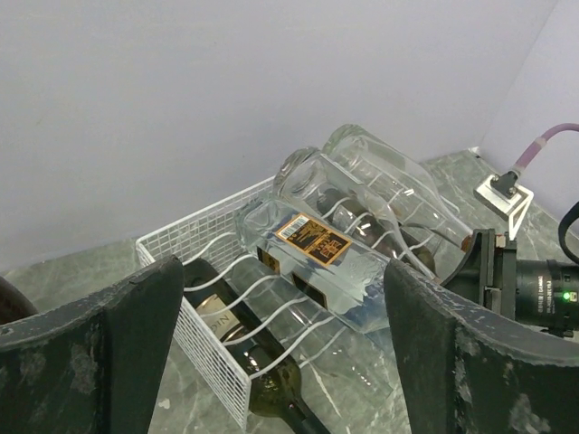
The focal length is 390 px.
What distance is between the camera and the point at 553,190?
0.817 meters

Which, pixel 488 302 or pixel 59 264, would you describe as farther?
pixel 59 264

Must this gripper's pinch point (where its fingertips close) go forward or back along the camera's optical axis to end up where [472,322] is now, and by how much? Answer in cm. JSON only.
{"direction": "back", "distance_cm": 6.5}

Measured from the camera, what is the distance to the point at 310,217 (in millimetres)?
440

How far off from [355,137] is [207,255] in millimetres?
266

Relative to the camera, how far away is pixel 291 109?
0.612 m

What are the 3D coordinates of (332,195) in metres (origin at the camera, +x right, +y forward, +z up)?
(0.061, 0.553, 0.030)

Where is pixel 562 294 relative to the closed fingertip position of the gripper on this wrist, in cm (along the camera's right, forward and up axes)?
(21.9, 15.2, -4.3)

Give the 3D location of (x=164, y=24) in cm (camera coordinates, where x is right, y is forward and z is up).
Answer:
(-14.4, 45.0, 22.1)

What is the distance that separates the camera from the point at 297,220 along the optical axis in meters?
0.438

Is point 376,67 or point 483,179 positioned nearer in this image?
point 376,67

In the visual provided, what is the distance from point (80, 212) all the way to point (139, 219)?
8.4 centimetres

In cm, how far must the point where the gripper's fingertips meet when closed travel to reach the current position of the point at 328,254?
26.8

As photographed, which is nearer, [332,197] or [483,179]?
[332,197]

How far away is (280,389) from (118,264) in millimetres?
317

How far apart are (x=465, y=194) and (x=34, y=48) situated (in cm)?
74.7

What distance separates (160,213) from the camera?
24.56 inches

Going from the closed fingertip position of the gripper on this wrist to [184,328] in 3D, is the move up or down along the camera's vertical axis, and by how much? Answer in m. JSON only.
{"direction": "down", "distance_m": 0.105}

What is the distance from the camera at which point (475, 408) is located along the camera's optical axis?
72mm

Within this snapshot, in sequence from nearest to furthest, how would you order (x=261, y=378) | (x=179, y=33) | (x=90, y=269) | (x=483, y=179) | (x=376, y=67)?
(x=261, y=378) < (x=179, y=33) < (x=90, y=269) < (x=376, y=67) < (x=483, y=179)

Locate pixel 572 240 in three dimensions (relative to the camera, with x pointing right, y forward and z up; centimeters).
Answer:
(54.6, 73.4, -4.6)

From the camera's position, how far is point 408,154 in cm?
82.7

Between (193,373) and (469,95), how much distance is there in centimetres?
72.6

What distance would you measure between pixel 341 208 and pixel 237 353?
24.0cm

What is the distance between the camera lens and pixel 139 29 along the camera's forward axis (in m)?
0.441

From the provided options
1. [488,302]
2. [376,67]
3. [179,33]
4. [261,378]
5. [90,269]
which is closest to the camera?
[488,302]

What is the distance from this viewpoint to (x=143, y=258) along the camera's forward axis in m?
0.436
